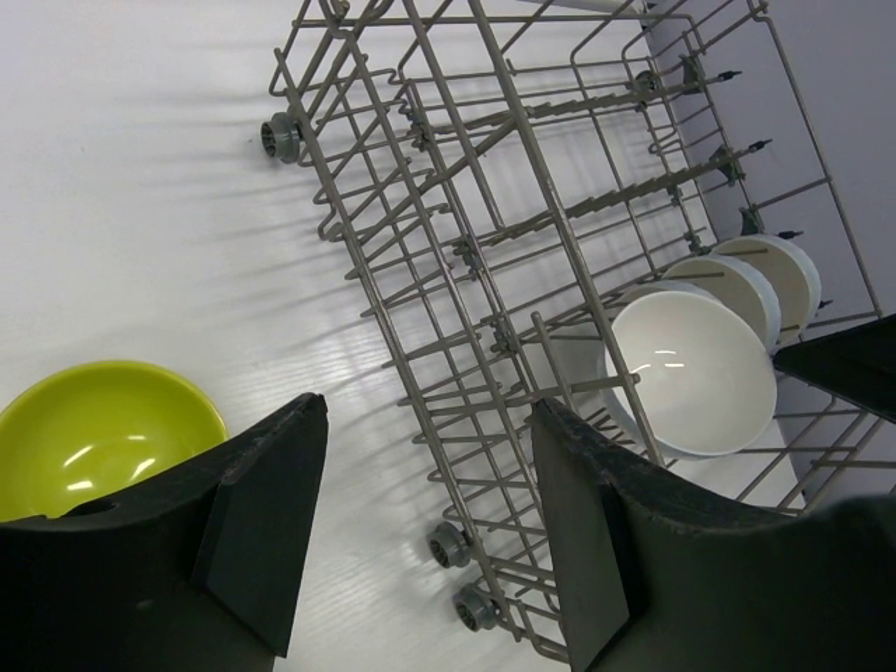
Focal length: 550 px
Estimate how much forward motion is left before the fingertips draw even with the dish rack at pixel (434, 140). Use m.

0.33 meters

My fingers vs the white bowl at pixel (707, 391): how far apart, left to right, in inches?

7 inches right

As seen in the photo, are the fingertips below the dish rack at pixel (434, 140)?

yes

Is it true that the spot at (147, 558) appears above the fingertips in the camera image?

no

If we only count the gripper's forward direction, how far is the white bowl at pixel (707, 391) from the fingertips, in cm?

13 centimeters

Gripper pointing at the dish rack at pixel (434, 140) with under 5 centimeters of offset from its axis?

no

